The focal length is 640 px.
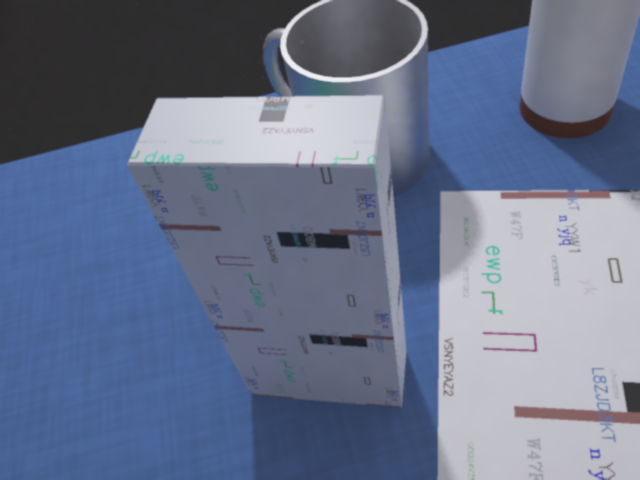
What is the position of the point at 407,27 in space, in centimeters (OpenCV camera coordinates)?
(5.6, -13.6, 41.1)

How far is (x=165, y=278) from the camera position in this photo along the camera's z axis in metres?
0.427

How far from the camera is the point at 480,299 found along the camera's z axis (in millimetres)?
383

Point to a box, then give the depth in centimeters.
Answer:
[285, 237], 24.0 centimeters

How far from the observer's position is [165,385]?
0.378m

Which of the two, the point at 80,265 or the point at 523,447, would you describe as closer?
the point at 523,447

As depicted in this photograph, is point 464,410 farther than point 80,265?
No

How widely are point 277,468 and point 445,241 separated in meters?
0.174

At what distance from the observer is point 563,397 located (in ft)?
1.113

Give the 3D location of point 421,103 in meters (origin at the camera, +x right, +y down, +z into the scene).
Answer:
(0.063, -0.085, 0.401)

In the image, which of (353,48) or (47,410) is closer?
(47,410)

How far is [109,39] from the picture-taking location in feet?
6.602

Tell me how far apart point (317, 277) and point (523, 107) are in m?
0.276

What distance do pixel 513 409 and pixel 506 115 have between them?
22.9cm

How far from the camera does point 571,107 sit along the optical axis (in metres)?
0.430

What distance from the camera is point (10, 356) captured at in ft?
1.335

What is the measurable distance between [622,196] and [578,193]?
0.027 m

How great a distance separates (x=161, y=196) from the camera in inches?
9.10
